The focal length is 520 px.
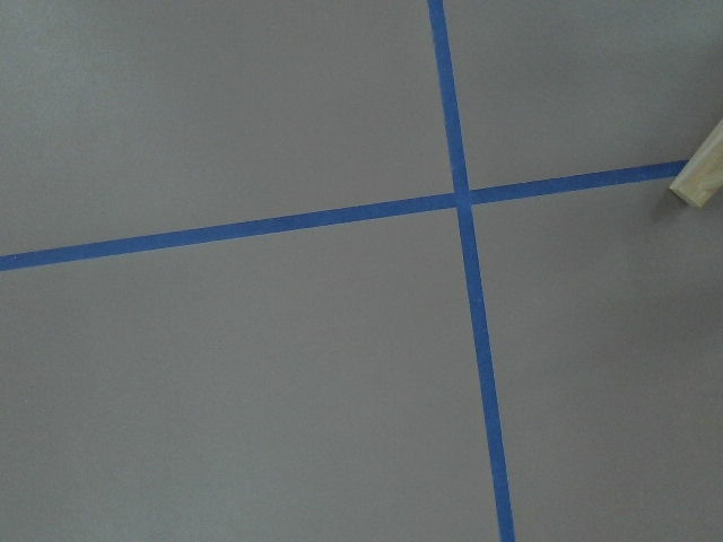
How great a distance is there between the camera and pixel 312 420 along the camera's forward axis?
354mm

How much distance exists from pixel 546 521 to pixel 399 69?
31.9 cm

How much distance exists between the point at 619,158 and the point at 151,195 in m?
0.313

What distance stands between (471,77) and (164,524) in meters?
0.366

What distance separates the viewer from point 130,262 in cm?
35.4

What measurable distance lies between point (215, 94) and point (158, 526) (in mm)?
296

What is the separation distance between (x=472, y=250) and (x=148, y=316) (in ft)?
0.731

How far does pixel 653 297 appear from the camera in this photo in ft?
1.146

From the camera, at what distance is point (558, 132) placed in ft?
1.142

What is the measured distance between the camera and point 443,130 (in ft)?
1.146

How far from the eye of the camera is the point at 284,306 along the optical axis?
0.353 meters

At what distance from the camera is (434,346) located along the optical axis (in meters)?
0.352

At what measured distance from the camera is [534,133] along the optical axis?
1.143 feet

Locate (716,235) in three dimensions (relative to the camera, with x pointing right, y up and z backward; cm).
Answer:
(23.7, 2.5, -34.8)

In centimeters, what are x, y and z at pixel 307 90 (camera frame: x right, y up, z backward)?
(-3.6, 12.2, -35.0)

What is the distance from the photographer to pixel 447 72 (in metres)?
0.349

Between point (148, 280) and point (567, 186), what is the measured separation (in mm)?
288

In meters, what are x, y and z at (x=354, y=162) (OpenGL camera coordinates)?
(-0.005, 0.074, -0.350)
